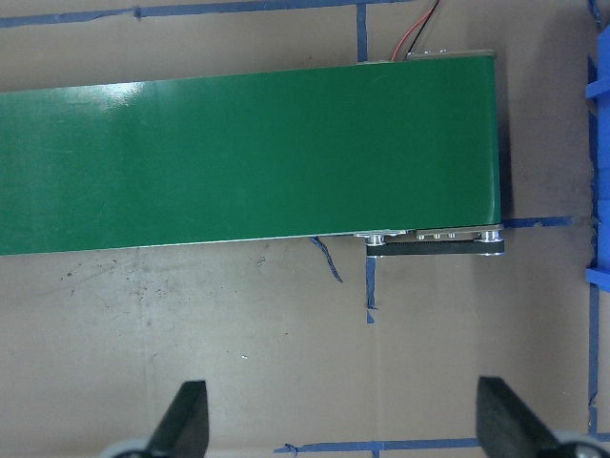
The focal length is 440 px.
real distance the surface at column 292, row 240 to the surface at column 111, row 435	12 in.
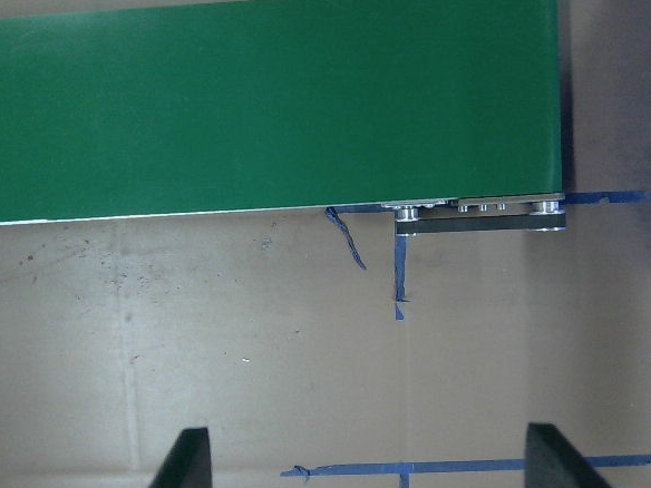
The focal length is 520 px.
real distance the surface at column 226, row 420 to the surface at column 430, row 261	9 in.
